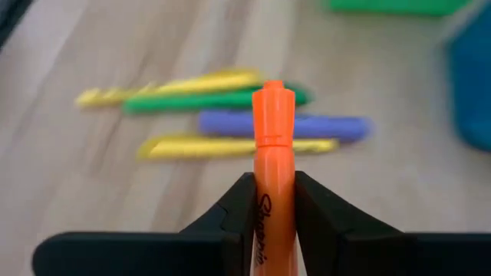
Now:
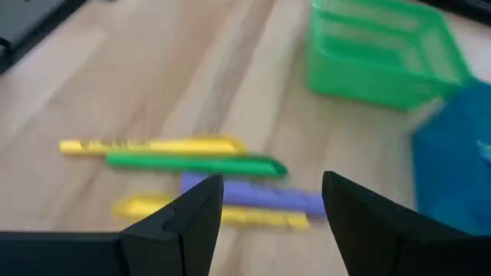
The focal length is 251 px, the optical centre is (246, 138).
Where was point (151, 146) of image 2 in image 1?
[166, 88]
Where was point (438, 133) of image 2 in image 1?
[485, 31]
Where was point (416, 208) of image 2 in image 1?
[452, 123]
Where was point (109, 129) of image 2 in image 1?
[121, 78]
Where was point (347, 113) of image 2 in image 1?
[372, 28]
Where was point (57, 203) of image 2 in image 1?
[87, 153]
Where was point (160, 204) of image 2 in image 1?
[184, 143]
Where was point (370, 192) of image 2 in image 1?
on the gripper
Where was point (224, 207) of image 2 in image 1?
[248, 140]
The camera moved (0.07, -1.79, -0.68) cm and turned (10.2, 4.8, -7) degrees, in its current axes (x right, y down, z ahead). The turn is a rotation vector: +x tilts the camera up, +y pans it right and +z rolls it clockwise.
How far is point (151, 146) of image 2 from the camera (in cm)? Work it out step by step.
Match in image 1: (166, 88)
Lens distortion: small
Corrected for the turn = (166, 88) rotated by (-10.2, -4.8, 7) degrees = (148, 122)
Disparity in y = 122 - 146 = -24 px
Pixels from centre = 122 - 138 = -16 px
Depth = (focal length * move down - pixels from centre * move ahead) / disparity = (251 * (-1.79) - (-16) * (-0.68)) / (-24) = (-449.29 - 10.88) / (-24) = -460.17 / (-24) = 19.2 cm
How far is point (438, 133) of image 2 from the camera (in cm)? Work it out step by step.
Match in image 1: (485, 31)
Lens distortion: small
Corrected for the turn = (485, 31) rotated by (-10.2, -4.8, 7) degrees = (446, 111)
Disparity in y = 111 - 133 = -22 px
Pixels from centre = 111 - 138 = -27 px
Depth = (focal length * move down - pixels from centre * move ahead) / disparity = (251 * (-1.79) - (-27) * (-0.68)) / (-22) = (-449.29 - 18.36) / (-22) = -467.65 / (-22) = 21.3 cm
